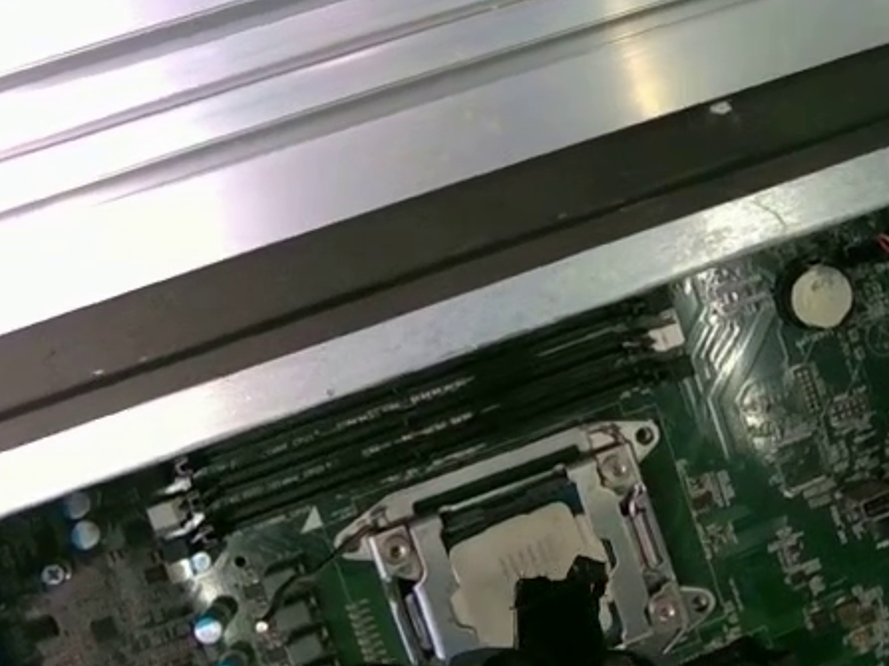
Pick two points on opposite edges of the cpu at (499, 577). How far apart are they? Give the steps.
Actual span ≈ 4.6 cm
Opposite edges: (455, 618), (572, 513)
Apparent span = √((572 − 455)² + (618 − 513)²) = 157 px
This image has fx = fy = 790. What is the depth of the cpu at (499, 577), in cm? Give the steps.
Distance from the camera = focal length × actual span ÷ apparent span = 790 × 4.6 ÷ 157 = 23.1 cm
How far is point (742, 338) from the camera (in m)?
0.250
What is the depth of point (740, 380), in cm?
24.9
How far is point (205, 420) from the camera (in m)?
0.086
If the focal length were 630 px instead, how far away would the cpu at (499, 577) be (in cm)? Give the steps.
Distance from the camera = focal length × actual span ÷ apparent span = 630 × 4.6 ÷ 157 = 18.5 cm
